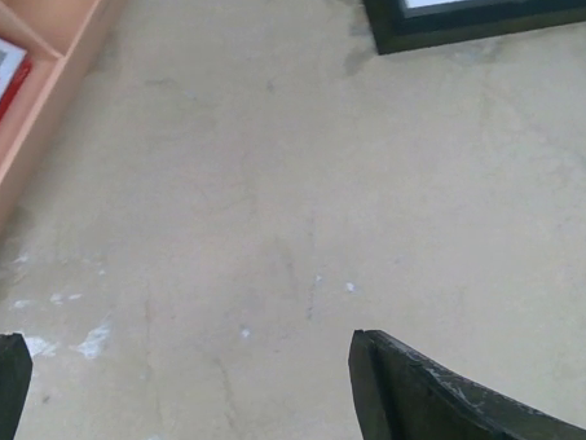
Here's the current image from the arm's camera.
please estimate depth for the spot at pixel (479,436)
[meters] 0.084 meters
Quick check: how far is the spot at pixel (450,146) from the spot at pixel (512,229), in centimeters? 6.8 centimeters
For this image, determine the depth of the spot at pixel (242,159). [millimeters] 347 millimeters
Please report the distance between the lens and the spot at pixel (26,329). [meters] 0.292 meters
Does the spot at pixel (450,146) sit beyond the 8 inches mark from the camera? yes
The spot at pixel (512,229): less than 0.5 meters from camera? yes
